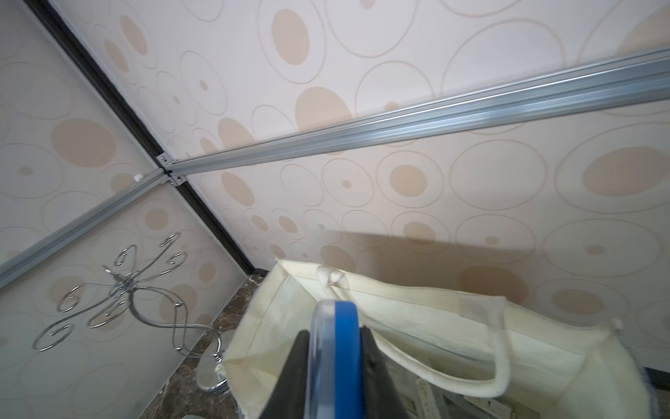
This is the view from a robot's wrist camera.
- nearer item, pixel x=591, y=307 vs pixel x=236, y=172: Pixel x=591, y=307
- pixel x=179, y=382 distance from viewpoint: 62.2 centimeters
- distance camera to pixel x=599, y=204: 27.1 centimeters
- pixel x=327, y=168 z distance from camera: 42.7 centimeters
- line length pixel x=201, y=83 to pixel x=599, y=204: 61.1 centimeters
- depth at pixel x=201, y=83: 43.1 centimeters
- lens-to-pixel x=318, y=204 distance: 50.4 centimeters
